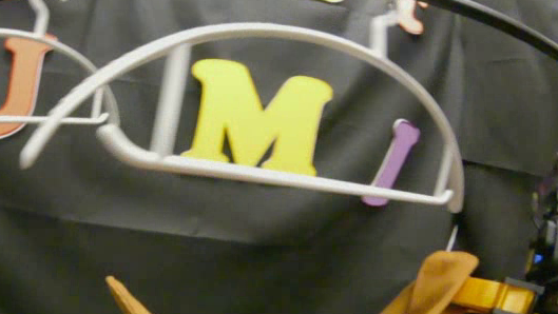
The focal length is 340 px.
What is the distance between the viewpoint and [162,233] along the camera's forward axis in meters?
0.678

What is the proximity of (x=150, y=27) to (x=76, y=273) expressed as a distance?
64.9 centimetres

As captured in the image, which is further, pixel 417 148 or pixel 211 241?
pixel 417 148

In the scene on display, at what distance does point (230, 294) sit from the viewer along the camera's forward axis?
0.776 metres

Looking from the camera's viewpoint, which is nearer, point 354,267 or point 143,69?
point 143,69

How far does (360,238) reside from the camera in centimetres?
90.5

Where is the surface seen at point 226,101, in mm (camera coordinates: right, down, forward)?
(-108, -135, 712)

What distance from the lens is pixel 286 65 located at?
2.503 feet

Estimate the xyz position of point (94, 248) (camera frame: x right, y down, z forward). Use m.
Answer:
(-0.388, 0.225, 0.618)

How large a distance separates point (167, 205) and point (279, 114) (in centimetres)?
33.8

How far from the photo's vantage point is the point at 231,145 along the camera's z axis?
0.727 m

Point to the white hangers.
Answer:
(252, 113)

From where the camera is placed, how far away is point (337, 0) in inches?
31.84

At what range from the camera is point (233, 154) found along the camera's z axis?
0.731 m

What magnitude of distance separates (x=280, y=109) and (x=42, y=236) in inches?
24.42

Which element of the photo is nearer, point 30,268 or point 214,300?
point 30,268

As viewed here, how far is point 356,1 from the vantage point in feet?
2.729

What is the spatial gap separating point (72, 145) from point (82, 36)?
0.275 meters
